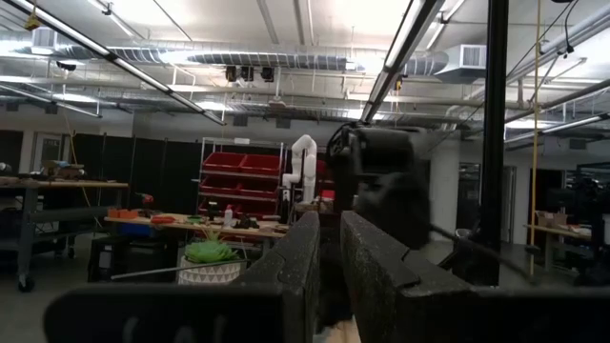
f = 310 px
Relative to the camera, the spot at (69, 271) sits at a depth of 307.1 centimeters.
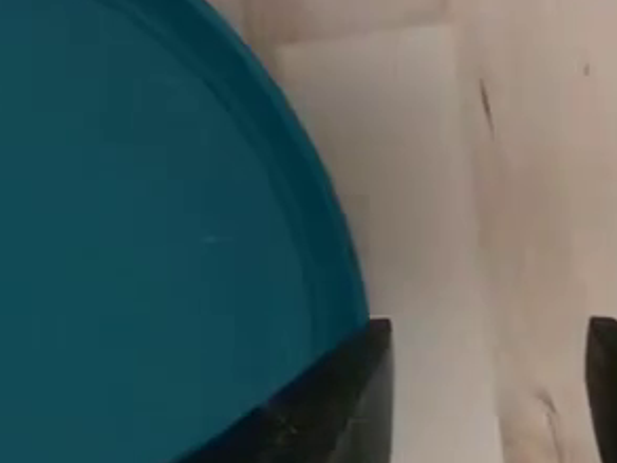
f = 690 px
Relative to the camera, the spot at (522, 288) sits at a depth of 15.6 centimeters.
